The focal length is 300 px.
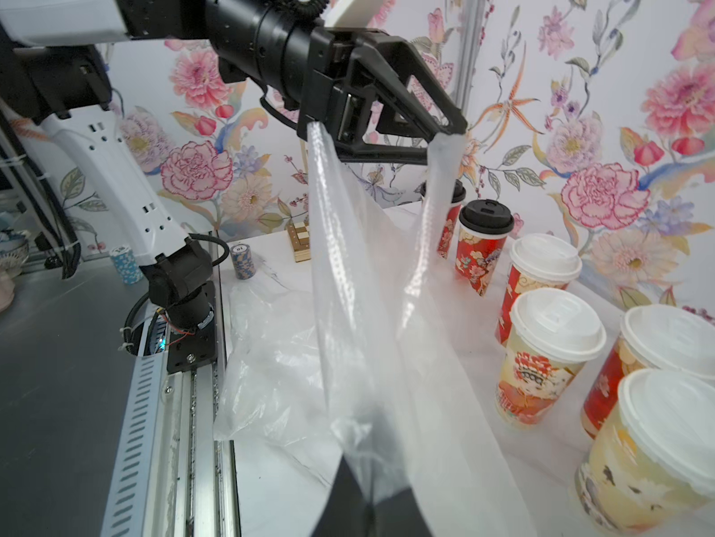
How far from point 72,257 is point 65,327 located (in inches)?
8.00

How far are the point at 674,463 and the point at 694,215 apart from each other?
47.5 cm

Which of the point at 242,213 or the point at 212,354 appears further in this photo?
the point at 242,213

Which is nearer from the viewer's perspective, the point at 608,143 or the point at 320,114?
the point at 320,114

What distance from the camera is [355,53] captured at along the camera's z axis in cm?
15.8

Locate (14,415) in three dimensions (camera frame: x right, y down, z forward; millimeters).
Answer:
(-469, 188, 437)

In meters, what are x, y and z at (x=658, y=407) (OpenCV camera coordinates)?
(0.241, 0.103, 0.234)

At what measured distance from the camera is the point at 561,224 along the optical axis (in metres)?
0.691

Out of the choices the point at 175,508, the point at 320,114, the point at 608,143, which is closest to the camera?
the point at 320,114

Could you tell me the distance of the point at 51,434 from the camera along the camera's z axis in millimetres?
417

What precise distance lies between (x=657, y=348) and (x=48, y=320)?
2.967 ft

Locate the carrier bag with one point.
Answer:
(359,289)

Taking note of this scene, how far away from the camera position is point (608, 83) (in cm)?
54.2

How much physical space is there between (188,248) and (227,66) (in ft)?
0.996

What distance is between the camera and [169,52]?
1.941 feet

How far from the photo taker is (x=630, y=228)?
56.5cm

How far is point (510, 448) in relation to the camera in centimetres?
38.0

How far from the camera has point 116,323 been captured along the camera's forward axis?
566mm
